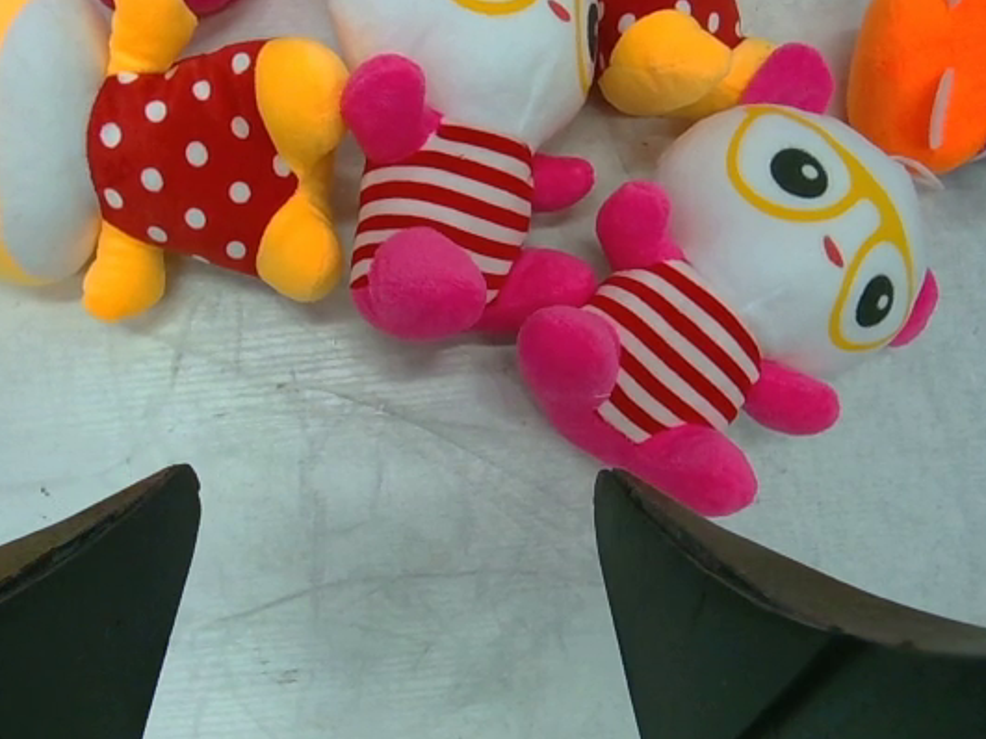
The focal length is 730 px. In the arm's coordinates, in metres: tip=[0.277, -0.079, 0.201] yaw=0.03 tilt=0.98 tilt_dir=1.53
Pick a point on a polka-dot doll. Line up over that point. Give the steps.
Polka-dot doll: pixel (676, 56)
Where the gripper would land: (377, 474)
Error right in the picture: about 0.110 m
Error up in the picture: about 0.159 m
Picture right, in the arm's axes = (cos(yaw), sin(yaw)) = (cos(0.03), sin(0.03)) = (1.000, 0.030)
Picture up, in the arm's axes = (-sin(yaw), cos(yaw)) = (-0.030, 1.000)
Move = error right * picture right + error up * picture up = 0.110 * (1.000, 0.030) + 0.159 * (-0.030, 1.000) = (0.105, 0.162) m
Goal = tip + move = (0.277, -0.079) + (0.105, 0.162) = (0.382, 0.083) m
Distance to move = sqrt(0.105^2 + 0.162^2) = 0.193 m
Lined up already (within 0.02 m)? 0.193 >= 0.02, so no
